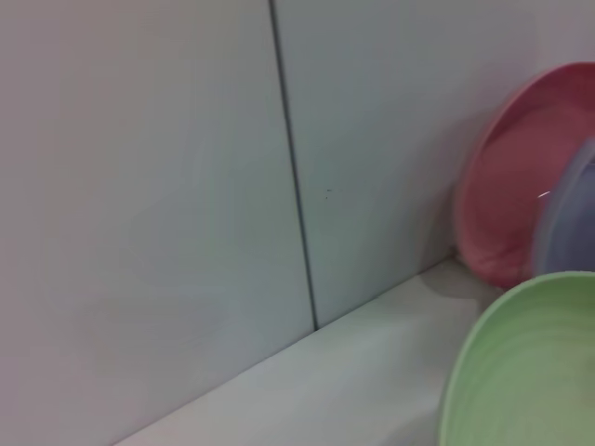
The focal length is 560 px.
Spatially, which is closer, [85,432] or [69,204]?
[69,204]

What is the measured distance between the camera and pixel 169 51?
320mm

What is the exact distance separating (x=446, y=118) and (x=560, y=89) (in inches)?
3.66

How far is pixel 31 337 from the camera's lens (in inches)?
14.08

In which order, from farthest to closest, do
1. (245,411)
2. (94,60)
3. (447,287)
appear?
1. (447,287)
2. (245,411)
3. (94,60)

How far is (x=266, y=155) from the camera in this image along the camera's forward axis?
391mm

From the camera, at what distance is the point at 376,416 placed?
0.434 m

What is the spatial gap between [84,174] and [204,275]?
12.0 centimetres

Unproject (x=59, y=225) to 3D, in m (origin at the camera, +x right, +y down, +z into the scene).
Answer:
(-0.135, 0.000, 0.333)

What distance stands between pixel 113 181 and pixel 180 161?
0.043 metres

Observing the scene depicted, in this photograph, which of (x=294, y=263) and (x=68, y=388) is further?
(x=294, y=263)

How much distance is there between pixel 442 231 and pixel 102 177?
33.5 cm

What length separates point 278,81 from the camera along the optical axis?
1.207 ft

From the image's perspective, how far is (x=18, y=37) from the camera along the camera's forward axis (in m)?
0.277

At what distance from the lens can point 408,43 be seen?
412 mm

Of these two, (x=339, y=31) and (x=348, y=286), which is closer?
(x=339, y=31)

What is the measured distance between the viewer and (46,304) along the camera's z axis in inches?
13.88

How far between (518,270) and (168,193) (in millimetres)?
318

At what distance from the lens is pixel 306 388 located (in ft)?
1.518

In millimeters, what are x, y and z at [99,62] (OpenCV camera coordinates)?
(-102, -86, 303)

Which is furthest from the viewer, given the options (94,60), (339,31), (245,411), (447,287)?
(447,287)

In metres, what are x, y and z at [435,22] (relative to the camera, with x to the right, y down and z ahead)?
(0.105, -0.148, 0.417)

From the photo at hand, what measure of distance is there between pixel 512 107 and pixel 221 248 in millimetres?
253
